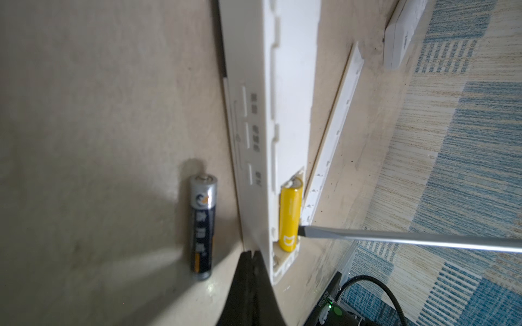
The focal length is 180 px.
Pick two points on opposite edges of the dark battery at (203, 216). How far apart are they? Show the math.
Actual size ≈ 4.3 cm
Endpoints: (203, 174), (203, 279)
Size in pixels = 279 - 174 = 105 px
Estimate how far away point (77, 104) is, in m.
0.042
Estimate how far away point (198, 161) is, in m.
0.070
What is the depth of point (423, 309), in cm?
50.4
